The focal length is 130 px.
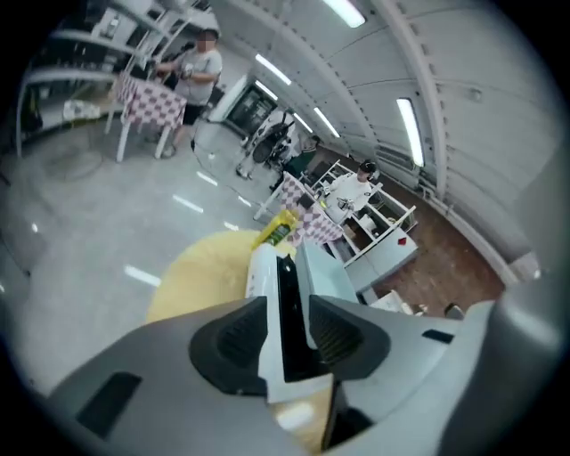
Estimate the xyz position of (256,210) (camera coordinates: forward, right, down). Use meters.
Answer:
(2.106, -0.494, -0.310)

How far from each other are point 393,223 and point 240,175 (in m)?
3.18

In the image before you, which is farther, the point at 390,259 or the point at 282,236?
the point at 390,259

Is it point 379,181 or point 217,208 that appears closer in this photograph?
point 217,208

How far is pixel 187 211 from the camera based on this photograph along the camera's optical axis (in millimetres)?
1161

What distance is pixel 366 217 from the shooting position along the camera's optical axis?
2.66 meters

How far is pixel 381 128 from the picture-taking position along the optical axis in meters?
2.29

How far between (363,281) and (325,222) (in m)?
1.88

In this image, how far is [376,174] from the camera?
9.392 feet

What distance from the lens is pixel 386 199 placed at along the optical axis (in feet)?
8.55

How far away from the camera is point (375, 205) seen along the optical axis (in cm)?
307.4

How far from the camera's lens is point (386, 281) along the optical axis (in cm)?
229.3

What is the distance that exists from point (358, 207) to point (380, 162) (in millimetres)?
2627

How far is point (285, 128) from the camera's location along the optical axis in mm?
2102

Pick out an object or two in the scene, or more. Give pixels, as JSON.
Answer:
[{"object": "stove", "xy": [261, 276]}]

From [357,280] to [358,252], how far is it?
0.57m

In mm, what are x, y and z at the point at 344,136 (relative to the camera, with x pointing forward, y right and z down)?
(4178, 2132, -3476)
